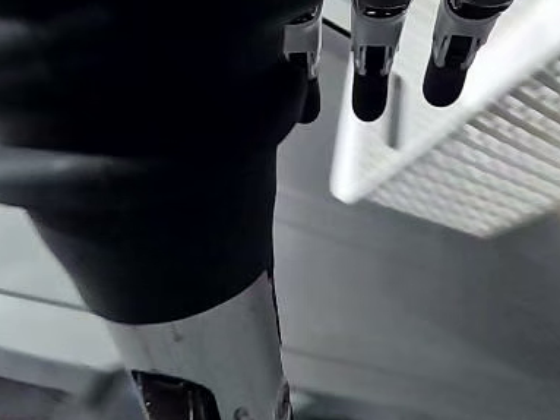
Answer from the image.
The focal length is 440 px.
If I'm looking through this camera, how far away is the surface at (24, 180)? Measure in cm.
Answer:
5.8 cm
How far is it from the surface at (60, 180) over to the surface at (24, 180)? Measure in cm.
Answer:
0.5 cm
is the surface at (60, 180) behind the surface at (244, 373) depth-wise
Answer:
no
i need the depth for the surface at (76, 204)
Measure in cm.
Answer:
5.8 cm
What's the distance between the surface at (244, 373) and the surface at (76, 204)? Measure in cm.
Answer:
4.0 cm
